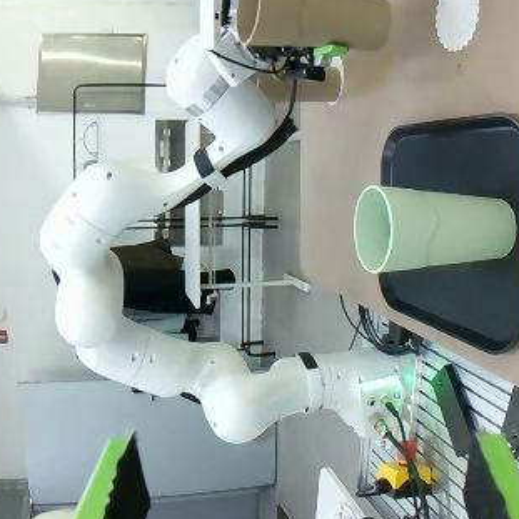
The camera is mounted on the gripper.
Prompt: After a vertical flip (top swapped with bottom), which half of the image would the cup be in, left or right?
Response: Right

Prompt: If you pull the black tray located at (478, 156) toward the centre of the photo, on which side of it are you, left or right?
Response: Left

